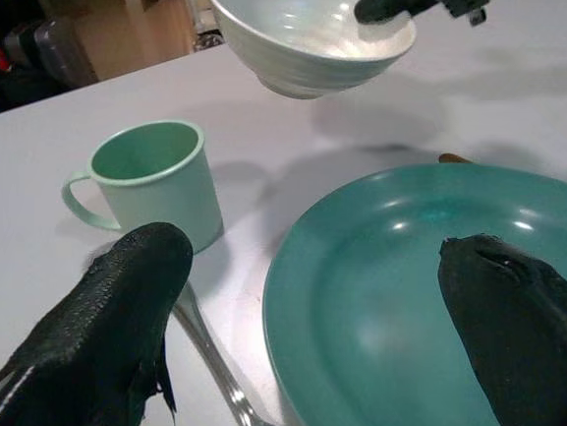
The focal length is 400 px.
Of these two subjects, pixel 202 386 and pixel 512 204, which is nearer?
pixel 202 386

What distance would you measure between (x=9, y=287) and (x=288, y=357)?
0.23 meters

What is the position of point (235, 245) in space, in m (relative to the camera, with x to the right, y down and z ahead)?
(-0.036, 0.024, 0.293)

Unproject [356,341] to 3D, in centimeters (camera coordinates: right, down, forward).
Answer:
(4.0, 7.2, 22.1)

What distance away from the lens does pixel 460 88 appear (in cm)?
43.7

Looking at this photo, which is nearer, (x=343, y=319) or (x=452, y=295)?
(x=452, y=295)

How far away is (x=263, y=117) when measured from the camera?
1.412 ft

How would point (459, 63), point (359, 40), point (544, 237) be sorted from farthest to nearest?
1. point (459, 63)
2. point (359, 40)
3. point (544, 237)

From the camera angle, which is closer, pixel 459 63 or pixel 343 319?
pixel 343 319

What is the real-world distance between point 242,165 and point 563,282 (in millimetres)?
318

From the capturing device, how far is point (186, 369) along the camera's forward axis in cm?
22.4

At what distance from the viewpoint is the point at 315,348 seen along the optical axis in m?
0.22

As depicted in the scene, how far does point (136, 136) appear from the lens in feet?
0.98

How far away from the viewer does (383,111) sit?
0.42 m

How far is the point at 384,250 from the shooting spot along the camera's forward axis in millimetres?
262

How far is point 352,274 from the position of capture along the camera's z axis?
252 millimetres

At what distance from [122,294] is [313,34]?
29.4 cm

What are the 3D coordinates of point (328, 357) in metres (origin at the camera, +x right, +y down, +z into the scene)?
(0.024, 0.078, 0.214)

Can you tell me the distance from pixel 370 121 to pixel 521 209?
0.610 ft

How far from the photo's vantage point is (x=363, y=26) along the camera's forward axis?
29.2 cm

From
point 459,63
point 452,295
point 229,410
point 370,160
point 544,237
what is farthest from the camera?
point 459,63

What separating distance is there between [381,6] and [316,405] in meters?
0.25

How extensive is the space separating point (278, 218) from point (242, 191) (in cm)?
5.2
